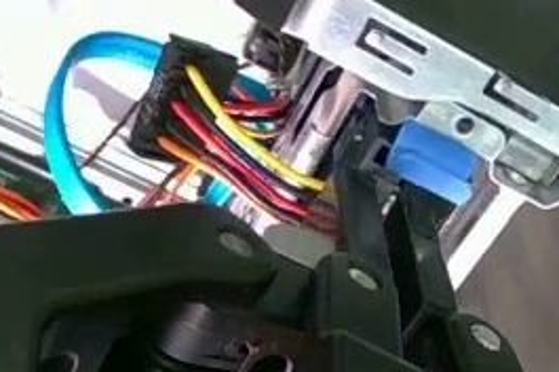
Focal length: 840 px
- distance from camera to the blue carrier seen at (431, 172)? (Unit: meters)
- 0.155 meters
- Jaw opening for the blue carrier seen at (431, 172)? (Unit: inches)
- 0.4 inches
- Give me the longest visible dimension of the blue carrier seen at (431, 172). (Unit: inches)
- 0.7 inches
